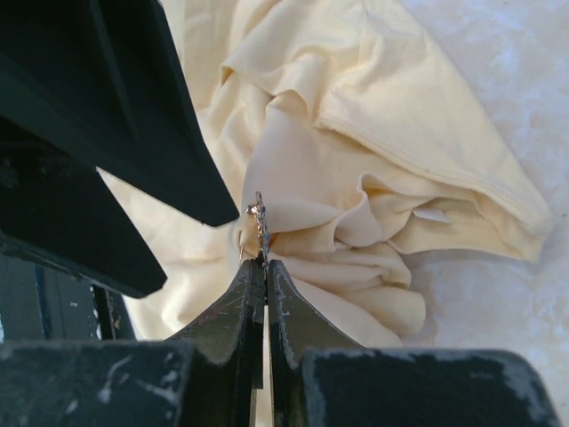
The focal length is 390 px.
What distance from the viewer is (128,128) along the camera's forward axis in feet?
0.35

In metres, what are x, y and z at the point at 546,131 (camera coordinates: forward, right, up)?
(0.278, 0.188, 0.059)

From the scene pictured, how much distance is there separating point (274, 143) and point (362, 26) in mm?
118

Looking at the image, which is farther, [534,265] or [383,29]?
[383,29]

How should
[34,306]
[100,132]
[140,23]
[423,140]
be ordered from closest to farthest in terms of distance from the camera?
[100,132] → [140,23] → [423,140] → [34,306]

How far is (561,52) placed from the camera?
0.916 ft

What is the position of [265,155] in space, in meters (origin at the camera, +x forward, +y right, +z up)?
(0.269, -0.014, 0.041)

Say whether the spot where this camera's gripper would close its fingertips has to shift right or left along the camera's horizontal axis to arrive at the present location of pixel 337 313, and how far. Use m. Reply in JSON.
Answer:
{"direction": "right", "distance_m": 0.040}

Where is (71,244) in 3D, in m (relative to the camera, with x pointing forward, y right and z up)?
(0.138, -0.078, -0.011)

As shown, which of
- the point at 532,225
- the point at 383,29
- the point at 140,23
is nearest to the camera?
the point at 140,23

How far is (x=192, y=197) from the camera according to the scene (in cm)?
11.2

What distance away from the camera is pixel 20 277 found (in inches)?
15.07

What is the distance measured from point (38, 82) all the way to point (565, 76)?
328mm

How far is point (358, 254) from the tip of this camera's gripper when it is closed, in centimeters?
13.3

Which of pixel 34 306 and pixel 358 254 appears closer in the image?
pixel 358 254

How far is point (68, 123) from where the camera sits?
0.300ft

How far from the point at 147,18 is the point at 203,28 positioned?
0.23 metres

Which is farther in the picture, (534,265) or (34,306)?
(34,306)

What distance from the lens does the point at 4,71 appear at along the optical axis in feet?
0.27

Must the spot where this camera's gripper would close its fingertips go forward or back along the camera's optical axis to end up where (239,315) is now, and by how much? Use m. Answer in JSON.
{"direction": "back", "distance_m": 0.059}

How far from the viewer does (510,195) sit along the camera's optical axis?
0.798 feet

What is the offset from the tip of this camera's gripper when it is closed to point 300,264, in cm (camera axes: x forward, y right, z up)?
(10.6, 1.8, -1.2)

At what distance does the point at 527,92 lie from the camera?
0.28 metres

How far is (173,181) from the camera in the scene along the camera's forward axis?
0.11 metres

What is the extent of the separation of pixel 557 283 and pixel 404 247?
4.17 inches

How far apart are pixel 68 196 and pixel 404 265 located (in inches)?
8.44

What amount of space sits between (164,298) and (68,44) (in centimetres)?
24.1
